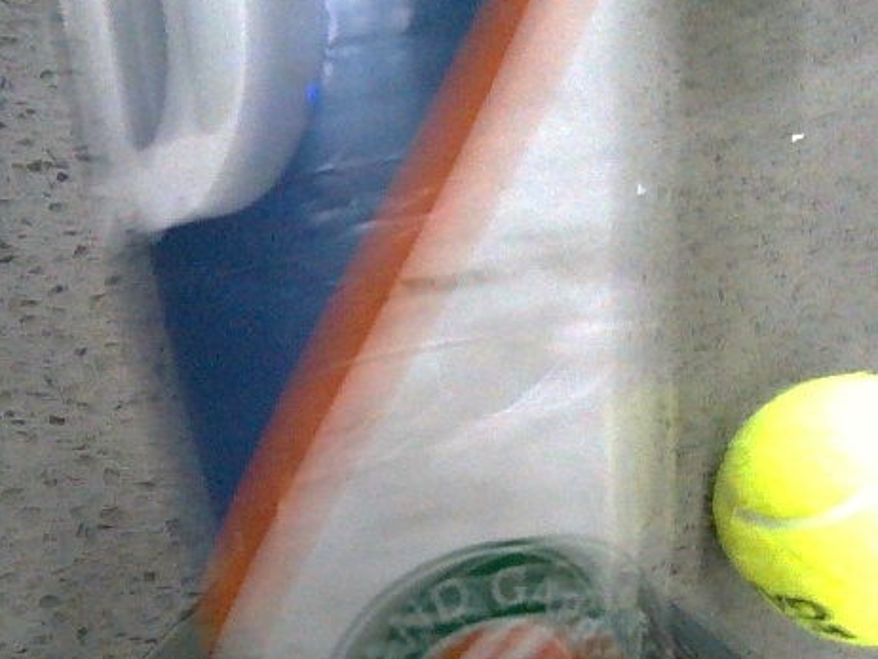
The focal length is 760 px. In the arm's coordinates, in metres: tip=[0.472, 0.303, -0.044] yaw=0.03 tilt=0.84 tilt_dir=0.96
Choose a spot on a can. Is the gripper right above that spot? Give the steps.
Can: at (474, 432)
Going straight down, the gripper lands at: (274, 568)
Gap right in the picture ≈ -0.018 m, after correcting for the viewing angle (in raw pixels, the point is right of the landing spot)
Gap up in the picture ≈ 0.018 m
Picture right, in the arm's axes = (cos(yaw), sin(yaw)) = (cos(0.03), sin(0.03)) = (1.000, 0.030)
Picture up, in the arm's axes = (-sin(yaw), cos(yaw)) = (-0.030, 1.000)
Move = gap right × picture right + gap up × picture up = -0.018 × (1.000, 0.030) + 0.018 × (-0.030, 1.000) = (-0.019, 0.017) m
New position = tip + move = (0.472, 0.303) + (-0.019, 0.017) = (0.453, 0.320) m
Length of the move = √((-0.019)² + 0.017²) = 0.025 m
Lined up (within 0.02 m)? 0.025 ≥ 0.02, so no
